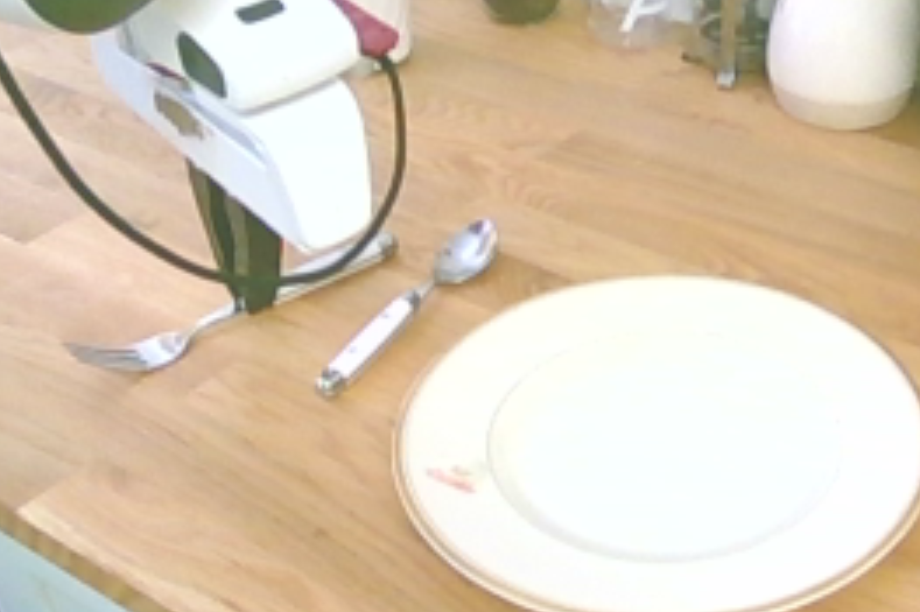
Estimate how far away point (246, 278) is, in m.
0.729
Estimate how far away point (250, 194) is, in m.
0.653
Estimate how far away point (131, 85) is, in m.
0.701
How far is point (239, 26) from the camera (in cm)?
59.1
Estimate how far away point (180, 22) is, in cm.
58.7
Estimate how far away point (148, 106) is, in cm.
69.6
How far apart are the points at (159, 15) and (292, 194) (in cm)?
9.1
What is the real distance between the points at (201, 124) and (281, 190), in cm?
7.7
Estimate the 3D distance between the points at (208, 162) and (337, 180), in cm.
9.0
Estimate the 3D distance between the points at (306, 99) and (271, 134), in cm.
2.4
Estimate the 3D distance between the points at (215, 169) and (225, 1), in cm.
10.1
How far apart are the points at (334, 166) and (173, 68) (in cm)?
8.0
